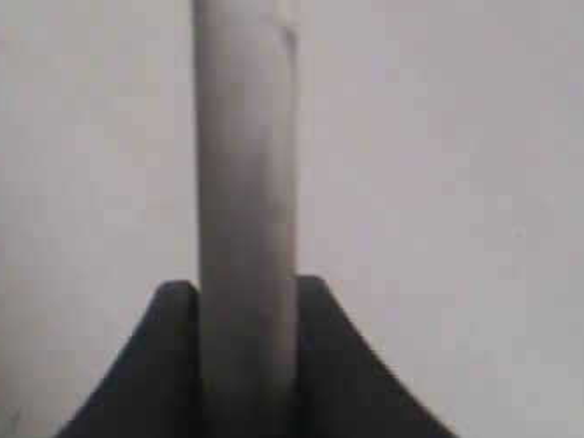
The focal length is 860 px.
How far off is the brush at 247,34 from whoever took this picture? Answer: Maybe 0.077 m.
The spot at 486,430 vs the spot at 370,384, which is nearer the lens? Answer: I'd say the spot at 370,384.
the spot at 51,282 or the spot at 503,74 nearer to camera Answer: The spot at 51,282 is closer.
